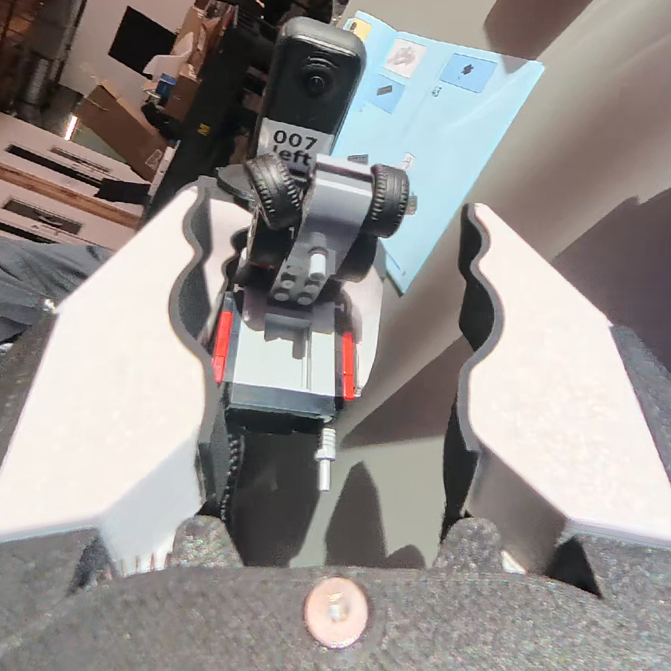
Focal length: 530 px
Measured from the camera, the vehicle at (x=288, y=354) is 176 mm away.
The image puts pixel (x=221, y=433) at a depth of 83 mm.
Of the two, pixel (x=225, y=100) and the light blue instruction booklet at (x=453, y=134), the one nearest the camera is the light blue instruction booklet at (x=453, y=134).
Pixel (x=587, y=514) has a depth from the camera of 68 mm.
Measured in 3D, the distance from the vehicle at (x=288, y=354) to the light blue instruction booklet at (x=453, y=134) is 168 mm.
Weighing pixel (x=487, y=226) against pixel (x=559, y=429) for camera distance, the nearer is pixel (x=559, y=429).
